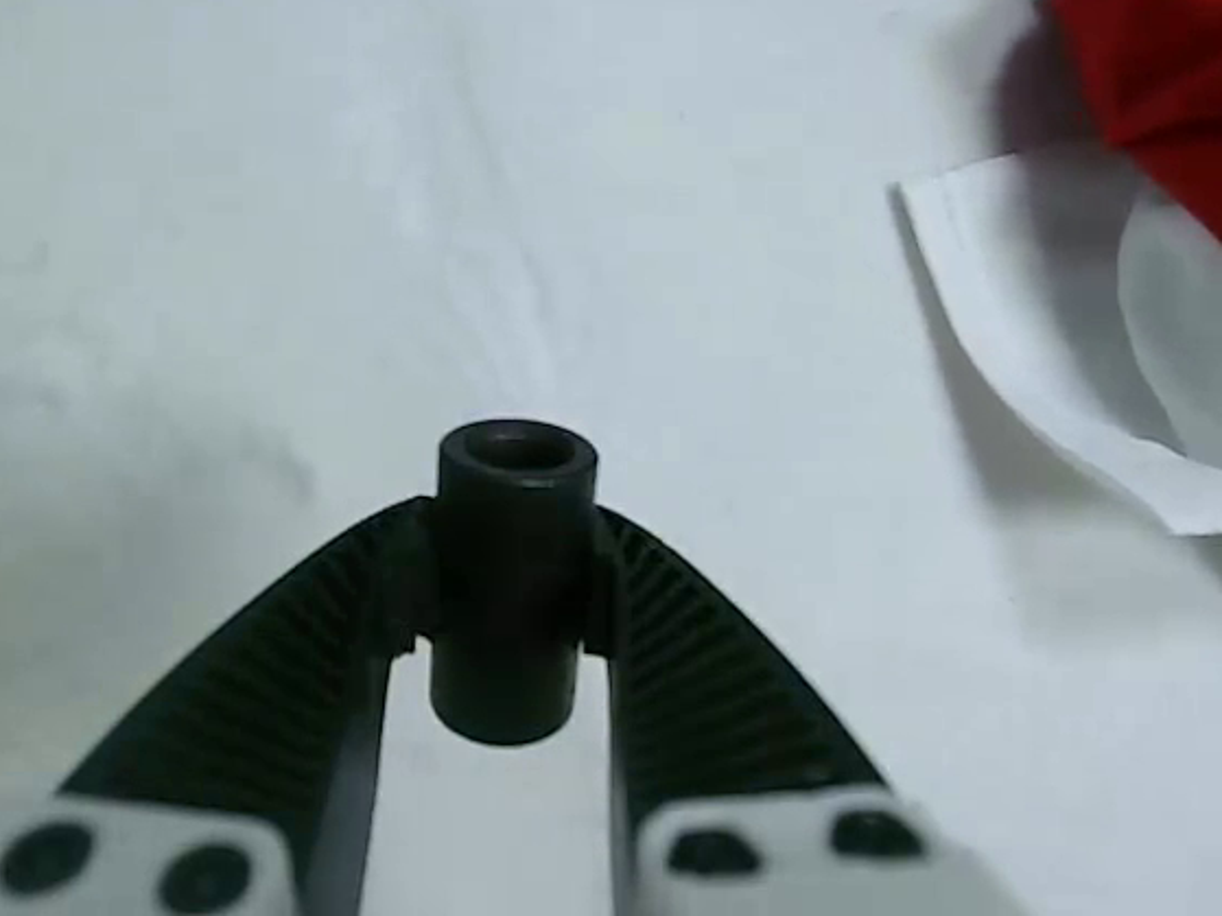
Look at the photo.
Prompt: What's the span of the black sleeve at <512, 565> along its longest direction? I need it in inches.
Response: It's about 1.8 in long.

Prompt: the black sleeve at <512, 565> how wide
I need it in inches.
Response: Just about 0.8 in.

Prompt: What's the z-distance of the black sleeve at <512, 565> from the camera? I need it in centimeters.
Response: I'd say 12.8 cm.

